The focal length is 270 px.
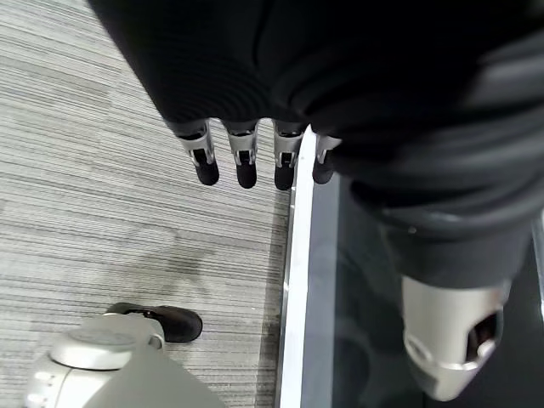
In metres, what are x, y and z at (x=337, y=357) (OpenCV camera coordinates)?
(0.116, 0.270, 0.523)

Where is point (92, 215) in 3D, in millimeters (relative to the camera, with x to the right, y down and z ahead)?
(-389, -10, 556)

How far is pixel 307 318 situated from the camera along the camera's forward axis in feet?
1.697

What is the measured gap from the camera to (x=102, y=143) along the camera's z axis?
59.3 centimetres

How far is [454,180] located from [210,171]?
14.8 centimetres

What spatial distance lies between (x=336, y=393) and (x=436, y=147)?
579mm

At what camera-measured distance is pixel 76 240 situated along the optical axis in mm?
537

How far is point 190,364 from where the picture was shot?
0.564 metres

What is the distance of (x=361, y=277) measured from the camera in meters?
0.582

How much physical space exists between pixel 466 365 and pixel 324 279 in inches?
18.43

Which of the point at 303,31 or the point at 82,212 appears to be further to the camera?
the point at 82,212

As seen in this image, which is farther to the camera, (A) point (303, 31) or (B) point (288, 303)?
(B) point (288, 303)

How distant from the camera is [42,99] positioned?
1.871 ft

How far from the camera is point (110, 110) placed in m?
0.614

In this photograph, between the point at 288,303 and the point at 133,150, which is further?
the point at 133,150

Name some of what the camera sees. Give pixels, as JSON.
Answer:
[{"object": "grey floor", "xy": [103, 212]}]

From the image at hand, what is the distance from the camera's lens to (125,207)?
1.907 feet

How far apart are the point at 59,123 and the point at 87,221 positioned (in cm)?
22.5
